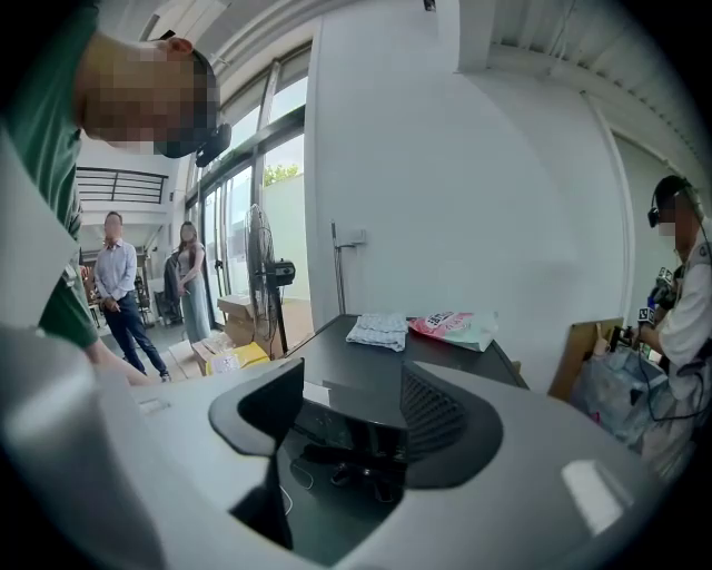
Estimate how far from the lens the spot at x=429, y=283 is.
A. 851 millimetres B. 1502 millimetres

A

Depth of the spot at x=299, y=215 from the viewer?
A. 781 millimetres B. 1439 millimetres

B

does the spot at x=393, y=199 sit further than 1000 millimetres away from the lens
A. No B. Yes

A

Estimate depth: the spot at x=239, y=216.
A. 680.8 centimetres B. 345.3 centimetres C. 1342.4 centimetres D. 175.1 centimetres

D

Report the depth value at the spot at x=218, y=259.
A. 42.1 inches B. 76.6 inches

B

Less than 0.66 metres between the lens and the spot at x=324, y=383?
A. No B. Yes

B

